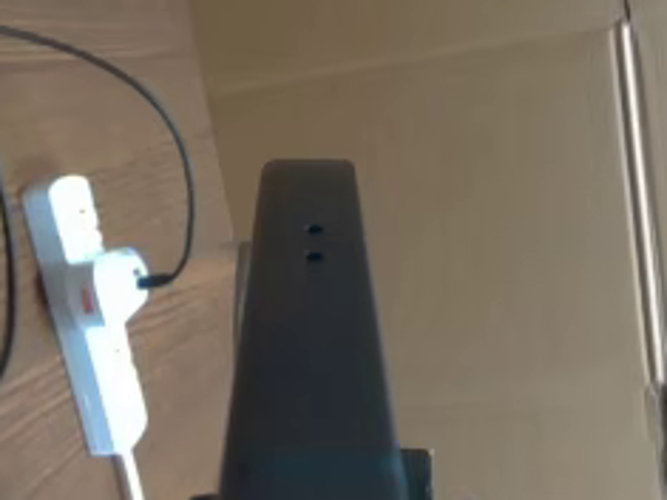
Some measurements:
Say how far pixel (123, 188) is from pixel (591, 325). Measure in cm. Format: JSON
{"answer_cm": 51.1}

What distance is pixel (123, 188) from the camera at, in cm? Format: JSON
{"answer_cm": 79.1}

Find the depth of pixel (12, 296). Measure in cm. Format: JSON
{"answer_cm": 61.4}

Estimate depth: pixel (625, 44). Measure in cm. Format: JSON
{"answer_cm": 92.6}

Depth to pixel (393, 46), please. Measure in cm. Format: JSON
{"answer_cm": 96.6}

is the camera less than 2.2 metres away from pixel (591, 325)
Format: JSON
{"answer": true}

